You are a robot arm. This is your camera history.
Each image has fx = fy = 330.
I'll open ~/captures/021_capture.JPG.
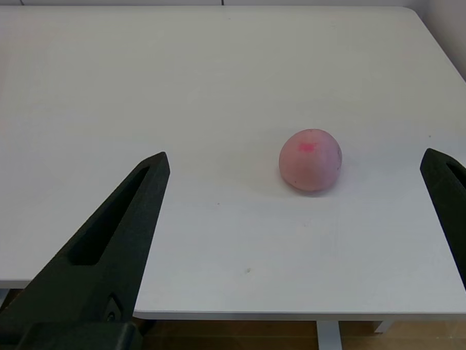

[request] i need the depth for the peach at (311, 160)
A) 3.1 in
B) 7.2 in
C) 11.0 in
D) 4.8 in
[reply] C
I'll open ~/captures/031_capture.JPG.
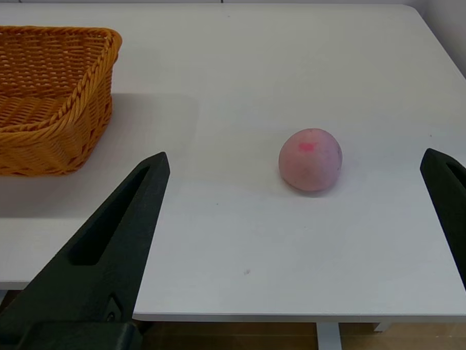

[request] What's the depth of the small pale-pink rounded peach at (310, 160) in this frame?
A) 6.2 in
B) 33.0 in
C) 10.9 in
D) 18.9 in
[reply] C
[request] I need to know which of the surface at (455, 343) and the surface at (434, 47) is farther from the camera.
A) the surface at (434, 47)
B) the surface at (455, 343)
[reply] B
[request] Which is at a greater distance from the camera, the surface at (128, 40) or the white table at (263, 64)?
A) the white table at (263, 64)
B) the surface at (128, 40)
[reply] B
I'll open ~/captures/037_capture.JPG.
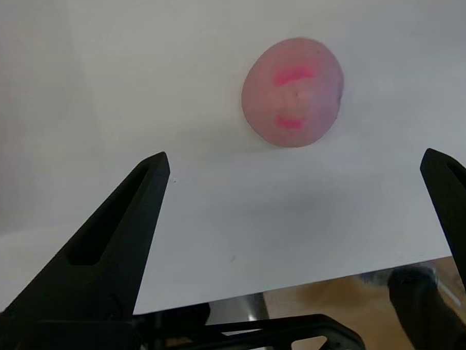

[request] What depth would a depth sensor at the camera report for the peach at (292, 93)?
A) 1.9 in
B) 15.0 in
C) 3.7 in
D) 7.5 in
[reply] D
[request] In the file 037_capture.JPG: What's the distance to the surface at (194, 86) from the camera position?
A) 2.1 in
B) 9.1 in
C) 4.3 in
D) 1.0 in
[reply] B
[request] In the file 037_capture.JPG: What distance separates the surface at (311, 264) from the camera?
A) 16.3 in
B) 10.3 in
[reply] B
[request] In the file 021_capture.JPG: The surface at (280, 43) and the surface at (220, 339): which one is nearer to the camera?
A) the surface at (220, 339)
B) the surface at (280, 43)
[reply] B
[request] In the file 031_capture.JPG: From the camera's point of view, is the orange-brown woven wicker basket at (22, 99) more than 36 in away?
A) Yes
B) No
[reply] B
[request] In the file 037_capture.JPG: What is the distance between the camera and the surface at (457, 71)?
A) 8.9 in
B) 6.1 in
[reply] A
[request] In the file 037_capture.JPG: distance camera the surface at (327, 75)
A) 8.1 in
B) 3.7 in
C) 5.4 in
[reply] A
